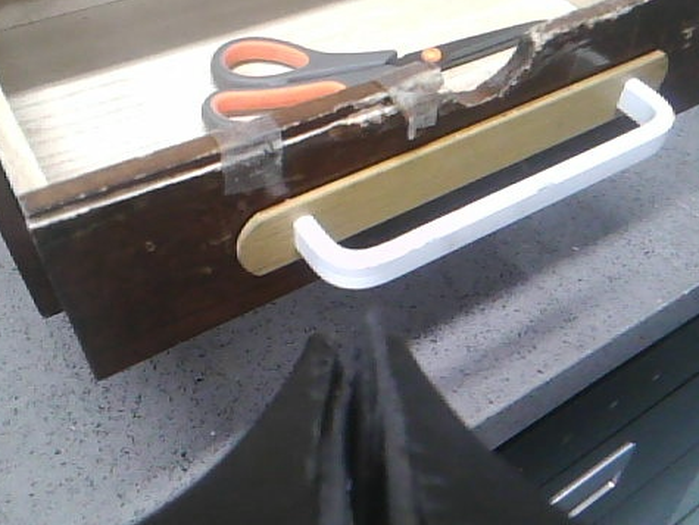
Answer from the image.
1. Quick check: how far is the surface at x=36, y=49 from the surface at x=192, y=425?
20.4 cm
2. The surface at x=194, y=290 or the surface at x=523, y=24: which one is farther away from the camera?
The surface at x=523, y=24
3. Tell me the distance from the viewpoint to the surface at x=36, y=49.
36.3 cm
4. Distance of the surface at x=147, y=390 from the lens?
37.6 cm
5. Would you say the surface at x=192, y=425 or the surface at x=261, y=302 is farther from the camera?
The surface at x=192, y=425
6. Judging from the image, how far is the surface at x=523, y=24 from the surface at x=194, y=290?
22.9 cm
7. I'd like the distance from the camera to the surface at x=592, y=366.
39.7 cm
